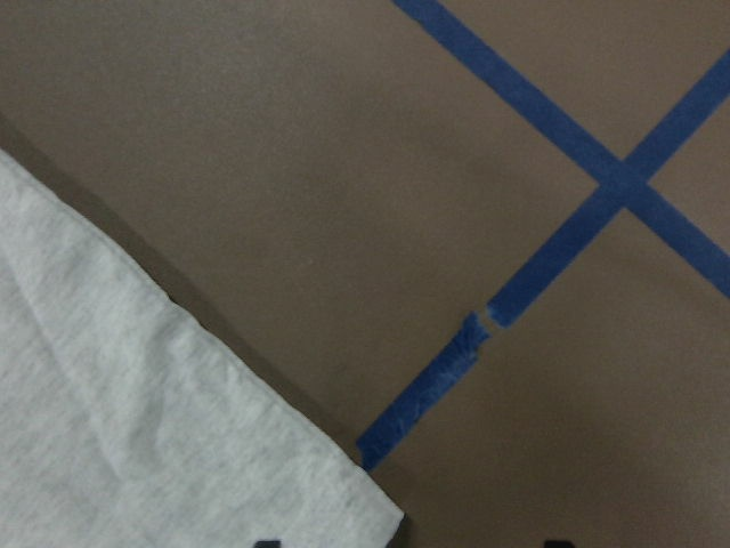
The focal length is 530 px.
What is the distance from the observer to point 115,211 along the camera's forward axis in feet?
0.603

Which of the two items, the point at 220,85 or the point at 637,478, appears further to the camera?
the point at 220,85

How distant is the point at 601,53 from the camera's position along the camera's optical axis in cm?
17.2

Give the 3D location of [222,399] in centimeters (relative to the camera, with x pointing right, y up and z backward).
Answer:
(-4.7, -4.2, -17.3)

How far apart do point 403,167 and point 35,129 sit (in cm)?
13.3

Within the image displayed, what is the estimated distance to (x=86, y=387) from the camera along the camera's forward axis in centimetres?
17.7

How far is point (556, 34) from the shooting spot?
174mm

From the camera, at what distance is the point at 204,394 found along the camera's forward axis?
0.173m

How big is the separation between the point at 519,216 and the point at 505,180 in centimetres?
1.2

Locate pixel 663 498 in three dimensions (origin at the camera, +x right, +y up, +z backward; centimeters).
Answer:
(9.1, -6.9, -16.0)

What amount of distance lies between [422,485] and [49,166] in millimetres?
169

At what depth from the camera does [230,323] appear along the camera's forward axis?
177 mm

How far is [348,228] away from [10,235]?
118 mm

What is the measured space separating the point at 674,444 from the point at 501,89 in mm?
124

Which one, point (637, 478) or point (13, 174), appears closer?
point (637, 478)

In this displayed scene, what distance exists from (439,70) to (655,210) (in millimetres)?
83

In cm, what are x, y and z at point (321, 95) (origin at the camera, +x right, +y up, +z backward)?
(-1.5, 6.0, -18.0)

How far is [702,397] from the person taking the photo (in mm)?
161

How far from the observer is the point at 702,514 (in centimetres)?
15.9

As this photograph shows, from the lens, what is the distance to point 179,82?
18.5cm

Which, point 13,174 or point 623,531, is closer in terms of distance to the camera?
point 623,531
